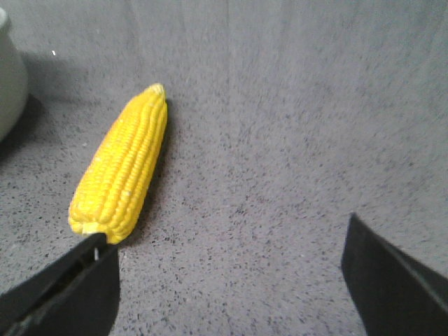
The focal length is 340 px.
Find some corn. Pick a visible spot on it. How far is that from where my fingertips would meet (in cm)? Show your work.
Where the fingertips would meet: at (230, 254), depth ~ 11.7 cm
Corn: at (106, 204), depth ~ 24.7 cm
Ahead = object depth - fingertip depth = 24.7 - 11.7 = 13.0 cm
Right of the fingertips ~ -8.5 cm
Down from the fingertips ~ 0.0 cm
Straight-line distance = sqrt(ahead**2 + right**2 + down**2) = sqrt(13.0**2 + (-8.5)**2 + 0.0**2) = 15.5 cm
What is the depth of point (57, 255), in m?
0.269
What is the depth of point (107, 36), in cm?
49.8
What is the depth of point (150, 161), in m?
0.294
